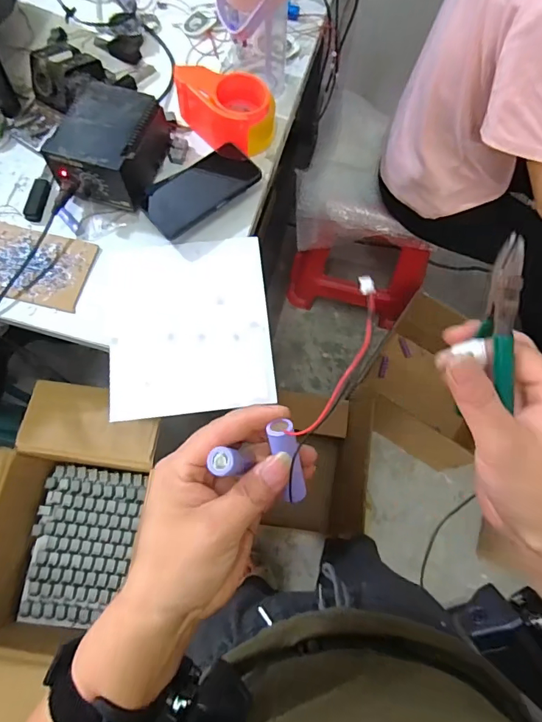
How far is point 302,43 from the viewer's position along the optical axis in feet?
2.431

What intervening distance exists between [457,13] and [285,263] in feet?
2.958

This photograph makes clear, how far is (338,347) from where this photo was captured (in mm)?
1473

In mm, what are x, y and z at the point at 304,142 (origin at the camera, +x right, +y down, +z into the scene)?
(105, -691, 1397)

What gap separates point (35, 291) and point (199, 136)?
340 millimetres

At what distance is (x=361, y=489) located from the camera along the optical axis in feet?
3.556

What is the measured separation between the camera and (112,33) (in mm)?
742

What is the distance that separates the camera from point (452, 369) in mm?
225

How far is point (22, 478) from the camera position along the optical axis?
0.715m

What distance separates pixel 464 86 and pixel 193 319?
530 mm

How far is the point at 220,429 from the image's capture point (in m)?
0.231

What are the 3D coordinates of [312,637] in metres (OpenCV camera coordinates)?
(0.032, 0.209, 0.335)

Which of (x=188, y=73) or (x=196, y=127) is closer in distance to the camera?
(x=188, y=73)

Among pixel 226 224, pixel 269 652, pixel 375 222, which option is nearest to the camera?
pixel 269 652

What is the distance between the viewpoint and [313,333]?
59.33 inches

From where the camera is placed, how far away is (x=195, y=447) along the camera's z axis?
23.2 centimetres

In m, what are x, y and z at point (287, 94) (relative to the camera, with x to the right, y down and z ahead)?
(0.027, -0.436, 0.725)

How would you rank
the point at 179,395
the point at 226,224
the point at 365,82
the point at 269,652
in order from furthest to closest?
the point at 365,82 > the point at 226,224 > the point at 179,395 > the point at 269,652

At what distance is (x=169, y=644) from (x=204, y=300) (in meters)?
0.438

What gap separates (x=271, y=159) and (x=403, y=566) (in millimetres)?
1097

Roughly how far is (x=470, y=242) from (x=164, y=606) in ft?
3.180

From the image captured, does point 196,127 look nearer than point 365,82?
Yes
